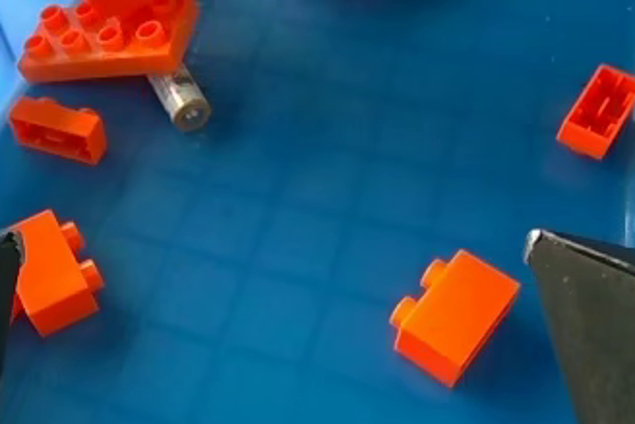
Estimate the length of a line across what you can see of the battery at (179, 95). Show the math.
Real size ≈ 2.0 cm
Endpoints: (168, 76), (200, 129)
Size in the image = √((200 - 168)² + (129 - 76)²) = 62 px
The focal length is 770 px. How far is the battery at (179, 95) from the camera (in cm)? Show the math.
Distance = focal length × real size / size in the image = 770 × 2.0 / 62 = 24.8 cm
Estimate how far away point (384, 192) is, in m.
0.237
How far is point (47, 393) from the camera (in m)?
0.212
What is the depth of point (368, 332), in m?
0.212
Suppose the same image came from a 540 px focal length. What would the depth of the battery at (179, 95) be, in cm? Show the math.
Distance = focal length × real size / size in the image = 540 × 2.0 / 62 = 17.4 cm
